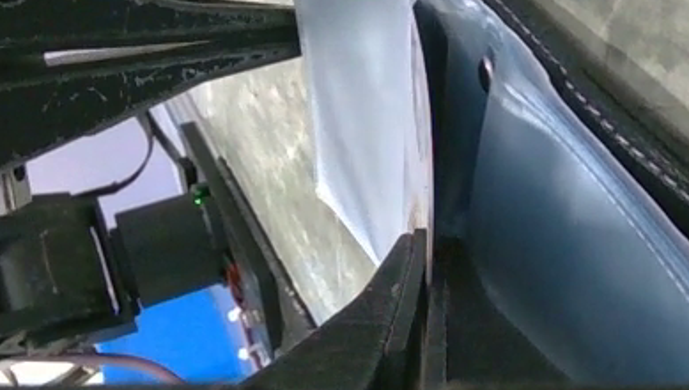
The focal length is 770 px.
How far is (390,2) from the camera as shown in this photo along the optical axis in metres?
0.151

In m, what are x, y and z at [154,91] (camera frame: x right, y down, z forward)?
(-0.043, -0.024, 0.184)

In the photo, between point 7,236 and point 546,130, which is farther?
point 7,236

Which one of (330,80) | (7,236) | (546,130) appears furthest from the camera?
(7,236)

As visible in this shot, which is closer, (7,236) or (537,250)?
(537,250)

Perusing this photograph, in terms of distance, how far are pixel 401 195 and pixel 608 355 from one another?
0.254 feet

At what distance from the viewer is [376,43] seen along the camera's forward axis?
163 mm

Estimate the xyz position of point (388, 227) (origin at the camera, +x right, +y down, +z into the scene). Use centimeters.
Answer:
(1.2, 0.8, 19.5)

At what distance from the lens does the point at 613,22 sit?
0.098 m

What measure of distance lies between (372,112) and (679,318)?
3.82 inches

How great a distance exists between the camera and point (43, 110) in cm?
17.0

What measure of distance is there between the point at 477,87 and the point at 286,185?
0.215 m

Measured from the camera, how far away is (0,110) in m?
0.164

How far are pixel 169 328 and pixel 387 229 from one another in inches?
20.07

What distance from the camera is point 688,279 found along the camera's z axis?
0.093 m

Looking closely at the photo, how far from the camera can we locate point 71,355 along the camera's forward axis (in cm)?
49.5

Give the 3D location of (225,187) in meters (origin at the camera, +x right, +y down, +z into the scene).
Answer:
(-0.071, -0.006, 0.492)

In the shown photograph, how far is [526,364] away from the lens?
0.083 metres

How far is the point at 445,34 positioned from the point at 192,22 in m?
0.075

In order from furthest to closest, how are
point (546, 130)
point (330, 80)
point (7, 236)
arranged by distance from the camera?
1. point (7, 236)
2. point (330, 80)
3. point (546, 130)

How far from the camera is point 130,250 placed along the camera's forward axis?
0.479 meters

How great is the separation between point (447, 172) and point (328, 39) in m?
0.059
